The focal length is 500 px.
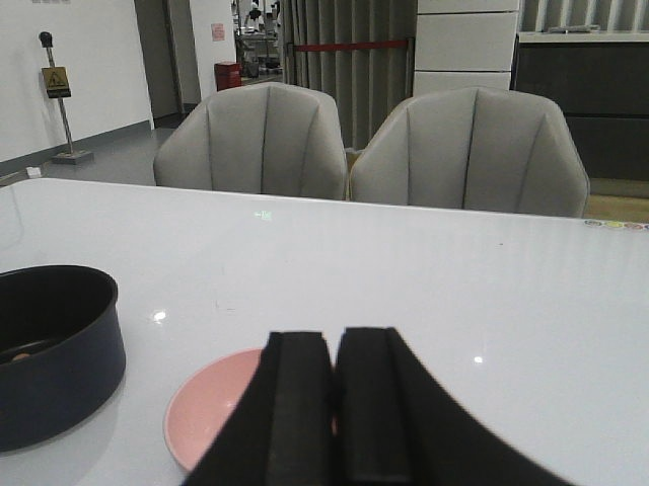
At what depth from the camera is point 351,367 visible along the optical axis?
0.093m

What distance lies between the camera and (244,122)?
1.253 meters

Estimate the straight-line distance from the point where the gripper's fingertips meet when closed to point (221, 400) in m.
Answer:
0.310

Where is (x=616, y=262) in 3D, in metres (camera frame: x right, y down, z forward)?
(0.394, 0.042, 0.675)

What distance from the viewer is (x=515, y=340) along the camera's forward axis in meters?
0.521

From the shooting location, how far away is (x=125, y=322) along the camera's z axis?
1.872ft

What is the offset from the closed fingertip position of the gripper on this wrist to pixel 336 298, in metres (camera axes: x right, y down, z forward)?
(0.015, 0.050, 0.492)

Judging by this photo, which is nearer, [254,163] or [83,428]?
[83,428]

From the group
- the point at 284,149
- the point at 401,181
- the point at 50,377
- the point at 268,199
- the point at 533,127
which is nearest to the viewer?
the point at 50,377

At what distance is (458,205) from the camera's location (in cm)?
114.8

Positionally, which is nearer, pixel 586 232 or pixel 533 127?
pixel 586 232

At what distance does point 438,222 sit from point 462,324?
0.982ft

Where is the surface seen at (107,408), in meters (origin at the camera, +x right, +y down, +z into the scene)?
(-0.188, 0.156, 0.443)

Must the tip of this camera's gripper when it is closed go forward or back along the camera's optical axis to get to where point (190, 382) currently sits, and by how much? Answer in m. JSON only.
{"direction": "forward", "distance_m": 0.266}

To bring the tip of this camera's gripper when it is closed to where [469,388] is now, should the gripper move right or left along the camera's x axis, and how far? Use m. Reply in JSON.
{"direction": "right", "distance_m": 0.131}

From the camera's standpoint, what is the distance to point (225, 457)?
0.073 metres

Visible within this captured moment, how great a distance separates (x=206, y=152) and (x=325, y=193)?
0.337m

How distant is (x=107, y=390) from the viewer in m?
0.447

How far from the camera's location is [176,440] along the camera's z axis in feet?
1.116

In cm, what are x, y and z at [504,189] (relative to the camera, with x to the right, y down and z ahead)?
(39.5, -9.0, 108.2)

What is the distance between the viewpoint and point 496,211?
1.099 meters

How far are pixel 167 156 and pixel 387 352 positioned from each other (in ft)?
3.882

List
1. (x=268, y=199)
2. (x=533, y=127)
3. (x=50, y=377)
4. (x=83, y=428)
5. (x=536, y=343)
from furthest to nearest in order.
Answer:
(x=533, y=127) → (x=268, y=199) → (x=536, y=343) → (x=83, y=428) → (x=50, y=377)

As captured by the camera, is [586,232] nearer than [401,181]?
Yes

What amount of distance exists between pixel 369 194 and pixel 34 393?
2.681 ft

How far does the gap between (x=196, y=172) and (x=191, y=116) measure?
0.140 meters
